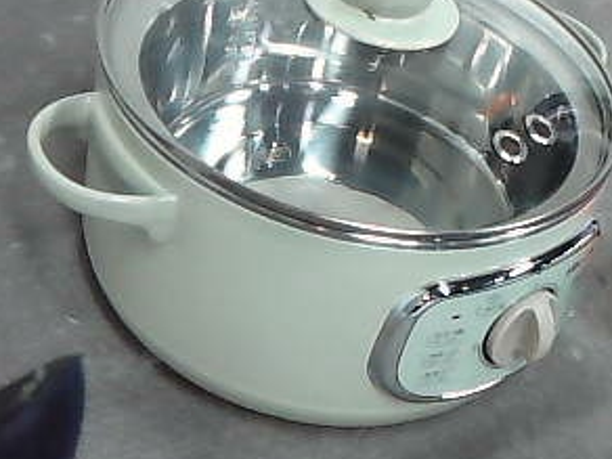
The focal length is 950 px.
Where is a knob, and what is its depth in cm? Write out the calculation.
Pixel: (520, 336)
Endpoints: (484, 352), (556, 316)
Span in the image = √((556 - 484)² + (352 - 316)²) = 80 px
True span ≈ 3.4 cm
Distance = focal length × true span / span in the image = 950 × 3.4 / 80 = 40.4 cm
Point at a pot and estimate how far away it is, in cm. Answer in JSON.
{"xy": [353, 141], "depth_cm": 54.8}
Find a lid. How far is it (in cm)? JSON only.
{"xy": [384, 32], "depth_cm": 40.0}
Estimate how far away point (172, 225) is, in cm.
36.9
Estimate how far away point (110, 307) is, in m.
0.474
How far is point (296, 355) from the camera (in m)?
0.383
